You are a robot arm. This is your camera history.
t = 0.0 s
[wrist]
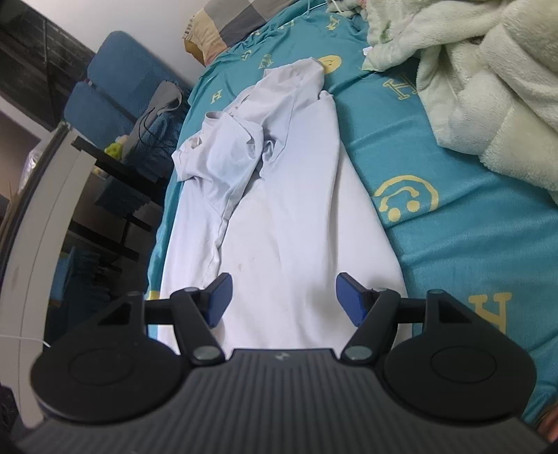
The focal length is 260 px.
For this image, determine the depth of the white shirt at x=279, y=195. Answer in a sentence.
From the viewpoint of this photo, the white shirt at x=279, y=195 is 30.7 centimeters away.

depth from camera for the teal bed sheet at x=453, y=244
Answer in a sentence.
The distance from the camera to the teal bed sheet at x=453, y=244 is 18.2 centimeters.

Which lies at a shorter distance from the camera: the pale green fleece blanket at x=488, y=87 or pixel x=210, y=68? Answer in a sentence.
Out of the pale green fleece blanket at x=488, y=87 and pixel x=210, y=68, closest to the camera is the pale green fleece blanket at x=488, y=87.

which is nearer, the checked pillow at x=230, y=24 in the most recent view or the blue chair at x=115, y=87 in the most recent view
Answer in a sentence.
Of the checked pillow at x=230, y=24 in the most recent view and the blue chair at x=115, y=87 in the most recent view, nearest the camera position is the checked pillow.

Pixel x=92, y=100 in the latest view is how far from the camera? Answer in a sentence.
Pixel x=92, y=100 in the latest view is at a depth of 109.1 centimeters.

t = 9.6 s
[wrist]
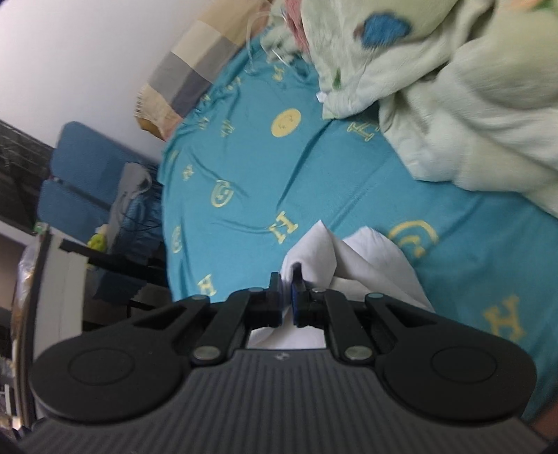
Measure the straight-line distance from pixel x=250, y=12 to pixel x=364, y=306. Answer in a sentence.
A straight line from pixel x=250, y=12 to pixel x=364, y=306 would be 104.2 centimeters long.

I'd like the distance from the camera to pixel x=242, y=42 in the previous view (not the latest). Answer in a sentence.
From where the picture was taken, pixel x=242, y=42 in the previous view (not the latest) is about 74.7 centimeters away.

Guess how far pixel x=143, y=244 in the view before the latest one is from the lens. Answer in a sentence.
Pixel x=143, y=244 in the view before the latest one has a depth from the camera of 152.4 centimeters.

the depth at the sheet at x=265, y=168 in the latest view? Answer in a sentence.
From where the picture was taken, the sheet at x=265, y=168 in the latest view is about 47.5 centimeters away.

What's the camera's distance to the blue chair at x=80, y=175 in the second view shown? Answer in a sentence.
The blue chair at x=80, y=175 in the second view shown sits 112.3 centimeters from the camera.

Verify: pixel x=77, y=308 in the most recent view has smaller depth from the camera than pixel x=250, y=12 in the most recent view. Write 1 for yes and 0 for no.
1

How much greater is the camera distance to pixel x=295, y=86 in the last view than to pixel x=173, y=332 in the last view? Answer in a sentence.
The depth gap between pixel x=173, y=332 in the last view and the farther pixel x=295, y=86 in the last view is 47.0 centimeters.

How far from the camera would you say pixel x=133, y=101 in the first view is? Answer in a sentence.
The depth at pixel x=133, y=101 in the first view is 120.5 centimeters.

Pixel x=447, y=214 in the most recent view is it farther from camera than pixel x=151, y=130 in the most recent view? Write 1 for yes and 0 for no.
0

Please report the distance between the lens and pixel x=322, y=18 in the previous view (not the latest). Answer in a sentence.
The camera is separated from pixel x=322, y=18 in the previous view (not the latest) by 52.9 centimeters.

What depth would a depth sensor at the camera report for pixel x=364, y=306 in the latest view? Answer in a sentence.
Pixel x=364, y=306 in the latest view lies at roughly 8.7 centimeters from the camera.

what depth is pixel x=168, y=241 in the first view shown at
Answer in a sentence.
The distance between the lens and pixel x=168, y=241 in the first view shown is 47.3 centimeters.

